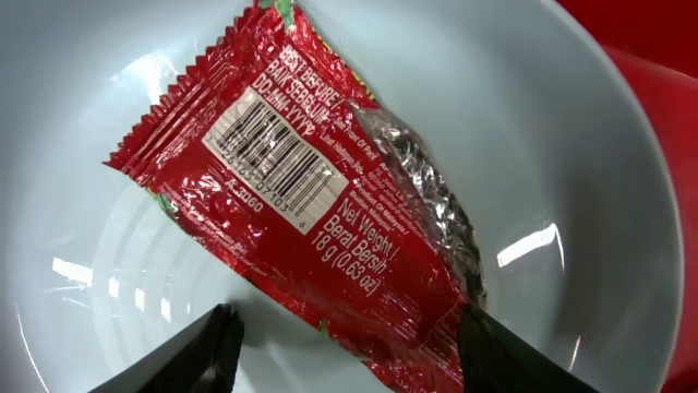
**Question:** Could you check whether the pale blue plate at pixel (524, 130) is right or left of the gripper in this image?
**Answer:** right

**Question:** Locate the pale blue plate at pixel (524, 130) first; is the red snack wrapper at pixel (316, 187) on its left or right side in the image?
**Answer:** left

